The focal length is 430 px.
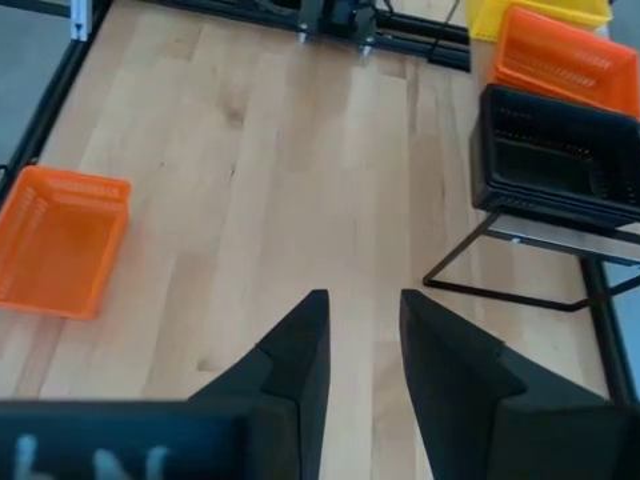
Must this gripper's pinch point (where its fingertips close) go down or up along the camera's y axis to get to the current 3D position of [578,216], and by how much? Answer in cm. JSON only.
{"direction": "up", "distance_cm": 3.8}

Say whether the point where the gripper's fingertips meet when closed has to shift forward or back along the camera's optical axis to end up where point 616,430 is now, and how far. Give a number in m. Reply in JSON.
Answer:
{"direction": "back", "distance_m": 0.070}

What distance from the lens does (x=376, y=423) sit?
45.0cm

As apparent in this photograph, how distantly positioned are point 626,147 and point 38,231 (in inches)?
24.38

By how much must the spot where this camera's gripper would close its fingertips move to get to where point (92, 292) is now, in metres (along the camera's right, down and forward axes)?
(-0.228, 0.033, 0.299)

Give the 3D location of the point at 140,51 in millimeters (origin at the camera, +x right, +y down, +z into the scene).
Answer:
(-268, -282, 634)

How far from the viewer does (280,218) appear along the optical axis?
54.3cm

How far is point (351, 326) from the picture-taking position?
0.495 metres

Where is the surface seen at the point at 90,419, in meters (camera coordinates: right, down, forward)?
(-0.018, 0.014, 0.033)

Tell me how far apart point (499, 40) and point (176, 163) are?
405 mm

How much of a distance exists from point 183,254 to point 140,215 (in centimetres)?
7.4

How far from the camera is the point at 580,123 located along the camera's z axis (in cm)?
42.3

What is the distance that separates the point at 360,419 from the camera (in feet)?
1.473

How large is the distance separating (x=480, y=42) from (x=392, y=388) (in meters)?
0.432

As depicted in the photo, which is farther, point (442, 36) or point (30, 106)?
point (30, 106)

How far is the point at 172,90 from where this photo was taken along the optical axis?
60.9 cm

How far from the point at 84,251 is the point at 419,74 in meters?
0.573

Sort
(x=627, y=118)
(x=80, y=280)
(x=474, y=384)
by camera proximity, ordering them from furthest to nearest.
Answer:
(x=80, y=280) > (x=627, y=118) > (x=474, y=384)

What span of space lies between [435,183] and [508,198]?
250 millimetres

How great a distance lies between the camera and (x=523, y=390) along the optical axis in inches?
2.37

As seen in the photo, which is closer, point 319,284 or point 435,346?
point 435,346

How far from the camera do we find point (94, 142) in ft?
1.796

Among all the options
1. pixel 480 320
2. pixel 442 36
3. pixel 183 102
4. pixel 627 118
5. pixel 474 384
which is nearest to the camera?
pixel 474 384

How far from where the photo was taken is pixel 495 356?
71mm

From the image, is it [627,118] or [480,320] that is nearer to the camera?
[627,118]

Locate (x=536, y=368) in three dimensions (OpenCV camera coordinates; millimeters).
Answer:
(34, 20, 67)

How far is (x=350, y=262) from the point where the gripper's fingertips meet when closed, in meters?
0.424
